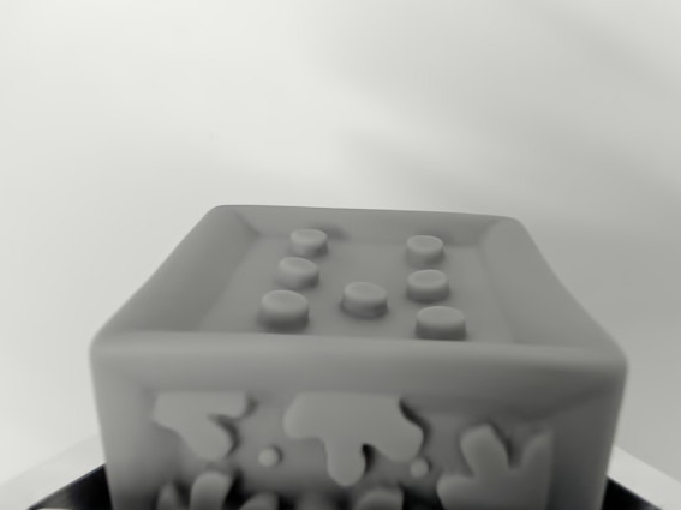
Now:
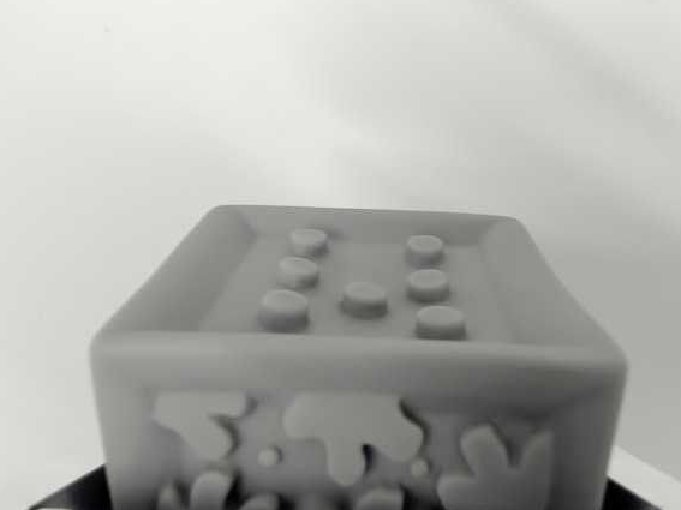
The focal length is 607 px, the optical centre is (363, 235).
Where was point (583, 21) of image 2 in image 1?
[624, 96]
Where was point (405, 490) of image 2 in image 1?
moved
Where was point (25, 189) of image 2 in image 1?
[146, 273]
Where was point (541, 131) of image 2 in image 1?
[592, 191]
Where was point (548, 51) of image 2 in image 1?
[594, 123]
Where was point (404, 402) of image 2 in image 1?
moved
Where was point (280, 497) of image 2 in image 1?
moved
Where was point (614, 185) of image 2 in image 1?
[660, 233]
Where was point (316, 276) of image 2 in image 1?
moved
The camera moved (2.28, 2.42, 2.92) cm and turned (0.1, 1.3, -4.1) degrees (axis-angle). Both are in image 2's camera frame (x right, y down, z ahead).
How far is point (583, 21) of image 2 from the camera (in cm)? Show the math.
Same point in image 1: (624, 96)
Lens distortion: small
Corrected for the turn = (624, 96) rotated by (-0.1, -1.3, 4.1) degrees = (617, 117)
Shift in y = 117 - 21 = 96 px
Pixels from centre = 117 - 235 = -118 px
Depth = (focal length * move down - pixels from centre * move ahead) / shift = (607 * 2.42 - (-118) * 2.92) / 96 = (1468.94 - (-344.56)) / 96 = 1813.5 / 96 = 18.9 cm
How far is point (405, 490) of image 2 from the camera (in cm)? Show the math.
Same point in image 1: it moved, so can't triangulate
Depth: about 7.9 cm
